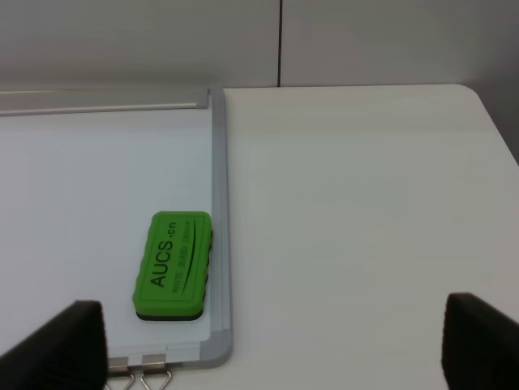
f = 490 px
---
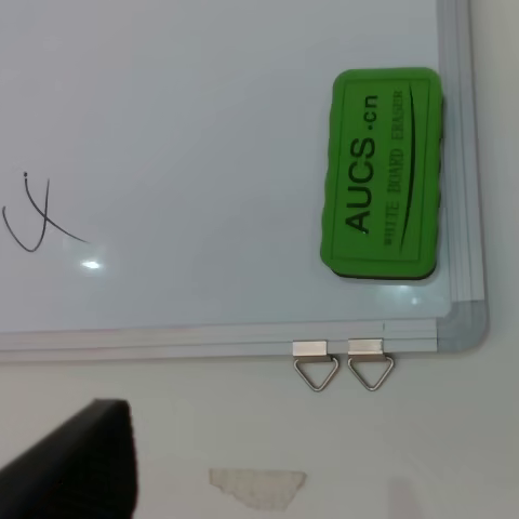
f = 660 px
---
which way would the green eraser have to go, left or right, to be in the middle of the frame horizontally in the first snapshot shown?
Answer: Right.
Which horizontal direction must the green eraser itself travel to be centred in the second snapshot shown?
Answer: Left.
